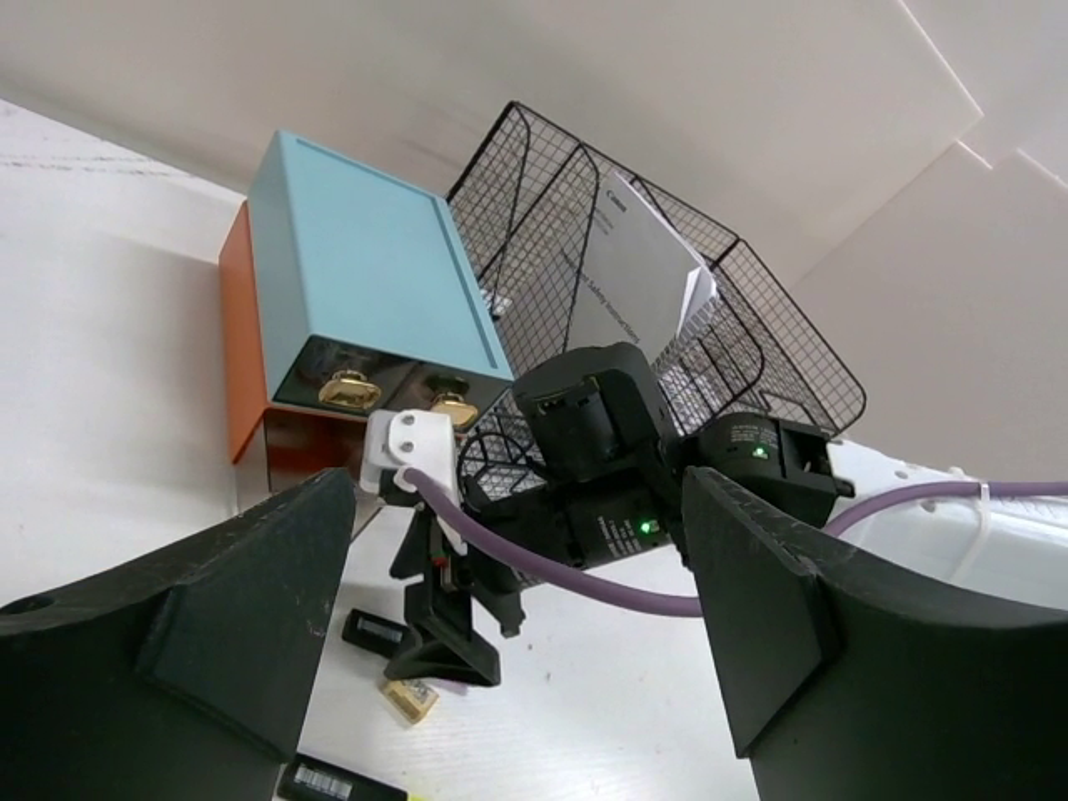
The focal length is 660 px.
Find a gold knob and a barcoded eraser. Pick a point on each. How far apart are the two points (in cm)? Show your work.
Gold knob: at (346, 391), depth: about 42.6 cm
Barcoded eraser: at (413, 696), depth: about 43.1 cm
Gap in the image plane: about 20.7 cm
Depth gap = 43.1 - 42.6 = 0.5 cm
Total distance = sqrt(gap in the image plane^2 + depth gap^2) = sqrt(20.7^2 + 0.5^2) = 20.7 cm
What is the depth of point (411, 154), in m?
0.721
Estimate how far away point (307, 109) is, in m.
0.655
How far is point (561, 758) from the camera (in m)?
0.485
